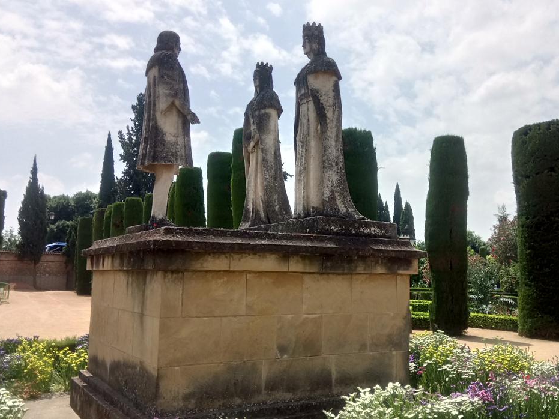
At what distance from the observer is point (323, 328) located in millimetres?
5120

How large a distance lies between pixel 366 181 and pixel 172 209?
44.8 ft

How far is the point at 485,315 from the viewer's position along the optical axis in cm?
1758

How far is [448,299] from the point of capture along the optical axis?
15.5m

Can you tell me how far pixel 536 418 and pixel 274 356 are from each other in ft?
8.63

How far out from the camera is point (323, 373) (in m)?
5.08

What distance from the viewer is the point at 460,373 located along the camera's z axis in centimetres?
631

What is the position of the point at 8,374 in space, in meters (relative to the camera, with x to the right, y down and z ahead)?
(-3.87, 2.36, 7.66)

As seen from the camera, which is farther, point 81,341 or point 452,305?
point 452,305

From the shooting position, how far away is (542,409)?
16.8ft

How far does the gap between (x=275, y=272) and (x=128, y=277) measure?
1.51 m

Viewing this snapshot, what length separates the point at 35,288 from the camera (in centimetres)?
3934

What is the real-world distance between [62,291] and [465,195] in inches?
1226

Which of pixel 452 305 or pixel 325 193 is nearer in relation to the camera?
pixel 325 193

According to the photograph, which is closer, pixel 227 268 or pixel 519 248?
pixel 227 268

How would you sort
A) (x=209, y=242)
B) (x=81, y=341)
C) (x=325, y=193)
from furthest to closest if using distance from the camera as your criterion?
(x=81, y=341), (x=325, y=193), (x=209, y=242)

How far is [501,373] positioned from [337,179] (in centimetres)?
311

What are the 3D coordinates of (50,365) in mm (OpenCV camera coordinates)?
(-3376, 2309, 7880)

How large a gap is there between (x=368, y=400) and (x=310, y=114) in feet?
10.5

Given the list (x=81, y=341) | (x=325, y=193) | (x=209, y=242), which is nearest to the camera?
(x=209, y=242)

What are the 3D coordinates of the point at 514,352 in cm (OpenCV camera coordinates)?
(325, 198, 700)

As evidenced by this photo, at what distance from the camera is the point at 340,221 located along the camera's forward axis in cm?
544

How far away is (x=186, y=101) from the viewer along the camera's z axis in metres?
6.34
